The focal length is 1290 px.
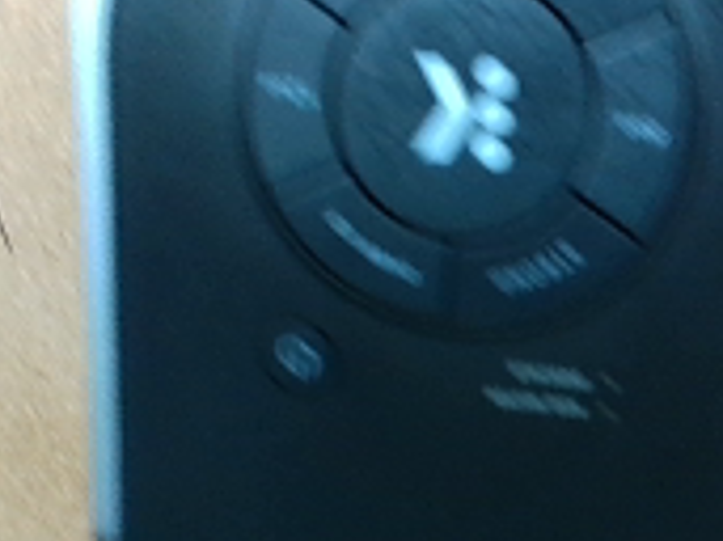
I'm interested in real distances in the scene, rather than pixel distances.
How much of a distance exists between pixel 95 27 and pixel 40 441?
411mm

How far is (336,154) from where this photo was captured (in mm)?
198

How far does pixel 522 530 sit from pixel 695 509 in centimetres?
2.9

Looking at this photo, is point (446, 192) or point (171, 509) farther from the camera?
point (171, 509)

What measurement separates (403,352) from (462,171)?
3.2 cm

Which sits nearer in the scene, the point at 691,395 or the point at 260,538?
the point at 691,395

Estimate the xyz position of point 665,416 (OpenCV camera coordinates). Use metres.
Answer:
(0.048, 0.023, 0.202)

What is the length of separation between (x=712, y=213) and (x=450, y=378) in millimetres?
48

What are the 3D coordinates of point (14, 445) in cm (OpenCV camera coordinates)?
(-15.4, 7.9, 58.5)

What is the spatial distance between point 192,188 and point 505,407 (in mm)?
61

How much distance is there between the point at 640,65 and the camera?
18.6 centimetres

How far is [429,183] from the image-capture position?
197mm

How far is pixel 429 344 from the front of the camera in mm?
205

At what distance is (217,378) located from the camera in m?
0.214

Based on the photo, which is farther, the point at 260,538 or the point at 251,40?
the point at 260,538

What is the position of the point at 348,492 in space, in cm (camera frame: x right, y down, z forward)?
(-0.2, 3.7, 21.6)

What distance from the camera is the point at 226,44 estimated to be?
7.75 inches

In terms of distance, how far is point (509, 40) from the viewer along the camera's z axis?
188 mm

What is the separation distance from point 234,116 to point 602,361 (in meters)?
0.068

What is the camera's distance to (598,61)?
0.187 metres

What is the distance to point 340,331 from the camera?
207 mm
